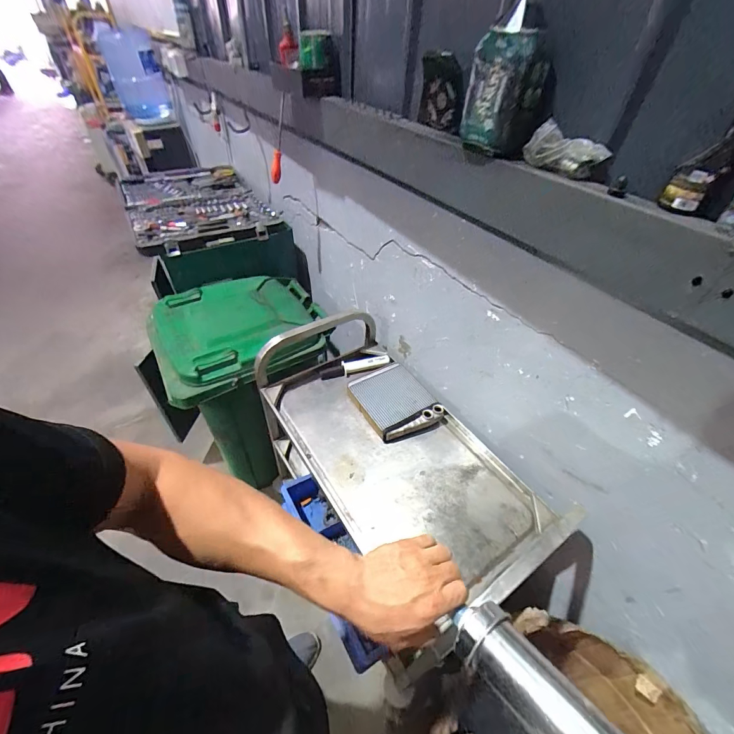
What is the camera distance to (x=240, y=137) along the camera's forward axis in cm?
156.1

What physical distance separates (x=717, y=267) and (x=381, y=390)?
74.1 centimetres

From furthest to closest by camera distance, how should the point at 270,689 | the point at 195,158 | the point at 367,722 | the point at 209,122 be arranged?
the point at 195,158 > the point at 209,122 > the point at 367,722 > the point at 270,689

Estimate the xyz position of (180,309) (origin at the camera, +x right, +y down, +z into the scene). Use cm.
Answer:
(-65.0, -20.2, 123.5)

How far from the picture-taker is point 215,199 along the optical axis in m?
1.479

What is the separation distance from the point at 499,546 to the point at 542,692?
469 mm

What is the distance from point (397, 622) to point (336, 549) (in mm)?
87

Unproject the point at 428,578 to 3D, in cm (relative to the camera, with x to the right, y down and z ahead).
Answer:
(6.3, 21.6, 36.2)

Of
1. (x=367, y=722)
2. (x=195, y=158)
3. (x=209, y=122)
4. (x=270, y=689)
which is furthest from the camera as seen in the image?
(x=195, y=158)

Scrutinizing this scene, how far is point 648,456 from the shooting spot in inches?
24.09

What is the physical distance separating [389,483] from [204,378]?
0.605 metres

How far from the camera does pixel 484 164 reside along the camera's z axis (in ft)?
2.003

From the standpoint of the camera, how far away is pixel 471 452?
0.930 metres

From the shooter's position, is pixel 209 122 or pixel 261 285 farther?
pixel 209 122

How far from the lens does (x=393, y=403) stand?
1001mm

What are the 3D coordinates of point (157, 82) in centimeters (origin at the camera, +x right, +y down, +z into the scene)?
(-121.9, -165.4, 206.2)

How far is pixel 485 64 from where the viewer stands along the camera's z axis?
1.714 ft

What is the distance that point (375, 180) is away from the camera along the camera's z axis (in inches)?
37.79

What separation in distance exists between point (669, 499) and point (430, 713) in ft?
3.191

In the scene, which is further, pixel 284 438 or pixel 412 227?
pixel 284 438

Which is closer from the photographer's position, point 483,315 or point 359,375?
point 483,315

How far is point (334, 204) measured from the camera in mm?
1216

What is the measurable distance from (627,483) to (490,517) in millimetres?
276
